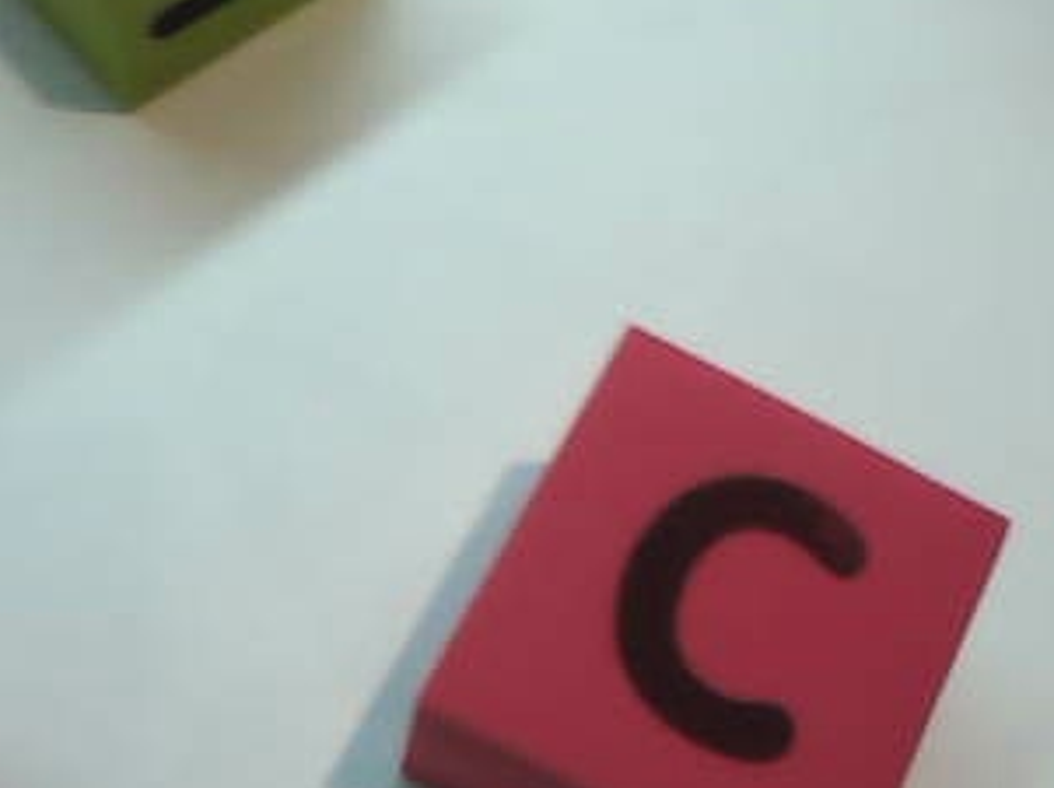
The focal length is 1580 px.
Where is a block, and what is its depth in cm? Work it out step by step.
Pixel: (688, 677)
Endpoints: (509, 544), (911, 752)
Span in pixels = sqrt((911 - 509)**2 + (752 - 544)**2) = 453 px
Real span ~ 4.9 cm
Distance from the camera = focal length * real span / span in pixels = 1580 * 4.9 / 453 = 17.1 cm
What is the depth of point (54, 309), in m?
0.227
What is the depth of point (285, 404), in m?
0.227
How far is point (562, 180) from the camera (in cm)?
24.9
